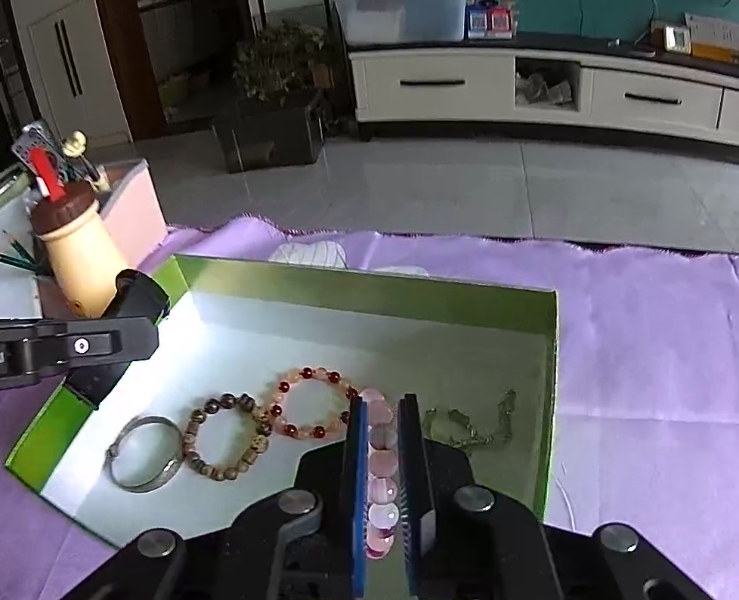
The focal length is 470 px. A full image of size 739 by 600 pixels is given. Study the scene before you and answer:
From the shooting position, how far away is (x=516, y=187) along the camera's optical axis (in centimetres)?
139.4

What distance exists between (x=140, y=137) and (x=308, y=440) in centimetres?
265.8

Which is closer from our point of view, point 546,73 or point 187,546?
point 187,546

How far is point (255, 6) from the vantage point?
1.72 metres

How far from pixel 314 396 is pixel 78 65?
9.137 ft

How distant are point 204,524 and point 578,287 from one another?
0.33 m

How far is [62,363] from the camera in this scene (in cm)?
14.2

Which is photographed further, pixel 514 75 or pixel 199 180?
pixel 199 180

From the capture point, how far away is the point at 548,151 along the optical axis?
157.2cm

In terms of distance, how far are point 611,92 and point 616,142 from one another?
0.722 ft

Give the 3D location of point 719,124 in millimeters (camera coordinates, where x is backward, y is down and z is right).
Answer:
(-1325, -677, 1350)

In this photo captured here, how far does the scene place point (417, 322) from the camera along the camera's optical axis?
0.975 ft

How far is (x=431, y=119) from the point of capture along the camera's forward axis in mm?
1642

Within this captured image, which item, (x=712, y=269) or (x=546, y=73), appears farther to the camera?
(x=546, y=73)

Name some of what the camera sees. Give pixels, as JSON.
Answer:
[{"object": "pink bead bracelet", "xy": [380, 480]}]

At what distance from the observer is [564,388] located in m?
0.29

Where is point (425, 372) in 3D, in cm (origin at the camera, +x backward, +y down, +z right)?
(-30.7, 4.9, 3.7)

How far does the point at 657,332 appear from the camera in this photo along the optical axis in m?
0.31
